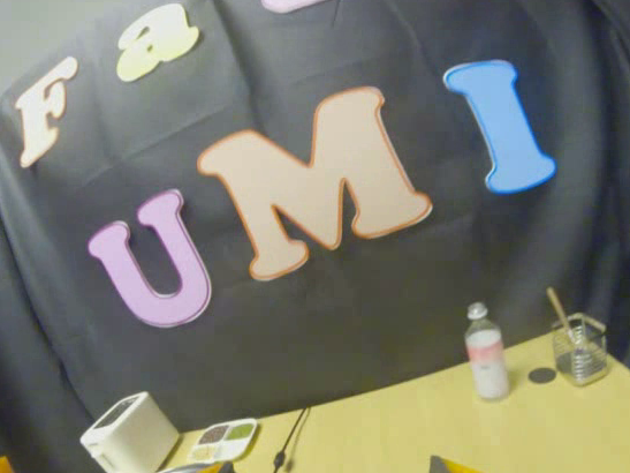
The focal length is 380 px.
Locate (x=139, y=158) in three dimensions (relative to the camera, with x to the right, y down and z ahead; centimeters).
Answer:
(-38.1, -21.3, 74.4)

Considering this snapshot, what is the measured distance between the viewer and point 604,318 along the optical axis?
24.98 inches

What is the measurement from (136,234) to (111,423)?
46.1cm

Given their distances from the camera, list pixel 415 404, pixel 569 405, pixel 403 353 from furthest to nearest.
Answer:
pixel 403 353
pixel 415 404
pixel 569 405

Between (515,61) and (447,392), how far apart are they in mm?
794

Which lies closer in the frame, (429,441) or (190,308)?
(429,441)

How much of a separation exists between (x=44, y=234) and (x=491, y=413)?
42.52 inches

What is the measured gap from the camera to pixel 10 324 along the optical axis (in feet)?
2.223

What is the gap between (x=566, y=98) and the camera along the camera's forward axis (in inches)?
24.20

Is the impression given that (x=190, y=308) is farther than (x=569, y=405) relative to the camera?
Yes

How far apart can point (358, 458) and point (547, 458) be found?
0.307 meters

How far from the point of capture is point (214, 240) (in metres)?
0.726

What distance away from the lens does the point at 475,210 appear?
666mm

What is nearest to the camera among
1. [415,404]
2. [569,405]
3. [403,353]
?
[569,405]

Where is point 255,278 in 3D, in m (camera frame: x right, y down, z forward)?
(-0.119, 0.092, 0.721)

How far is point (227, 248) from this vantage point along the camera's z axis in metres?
0.724

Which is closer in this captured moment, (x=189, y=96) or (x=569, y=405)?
(x=569, y=405)

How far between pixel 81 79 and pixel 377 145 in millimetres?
783

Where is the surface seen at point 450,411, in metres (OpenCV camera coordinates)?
(0.241, 0.335, 0.543)

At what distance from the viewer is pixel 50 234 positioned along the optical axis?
0.761m

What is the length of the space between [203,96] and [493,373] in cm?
82.4

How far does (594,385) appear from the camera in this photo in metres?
0.438

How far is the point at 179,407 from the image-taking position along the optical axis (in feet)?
2.457
